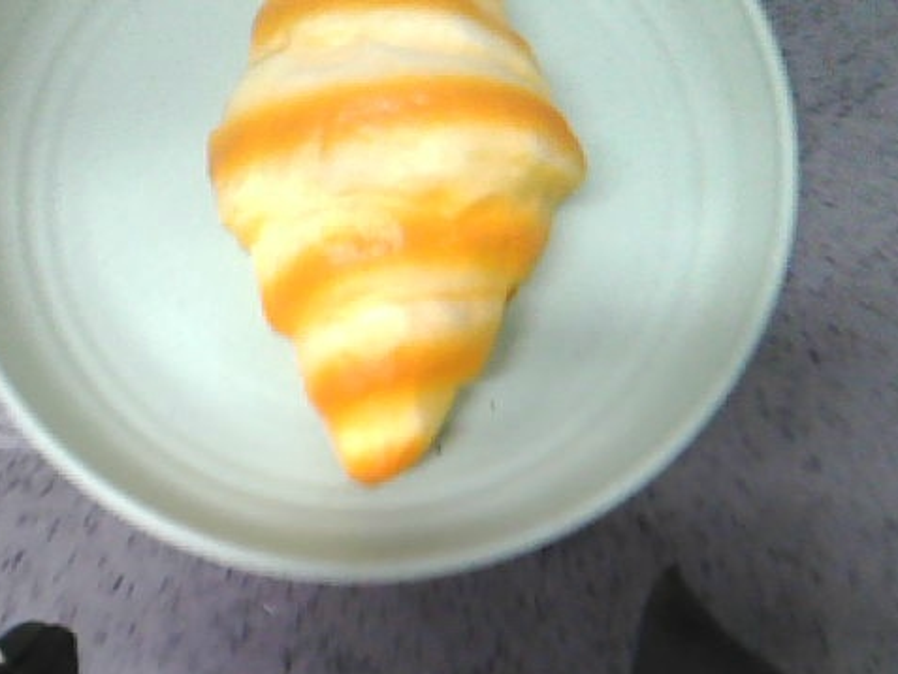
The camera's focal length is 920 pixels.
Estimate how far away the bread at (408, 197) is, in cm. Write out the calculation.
Actual size ≈ 7.5 cm
Opposite edges: (256, 276), (564, 118)
Size in pixels = sqrt((564 - 256)^2 + (276 - 118)^2) = 346 px
Distance = focal length * actual size / size in pixels = 920 * 7.5 / 346 = 19.9 cm
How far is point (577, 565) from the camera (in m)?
0.22
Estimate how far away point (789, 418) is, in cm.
22.8
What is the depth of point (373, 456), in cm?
20.6
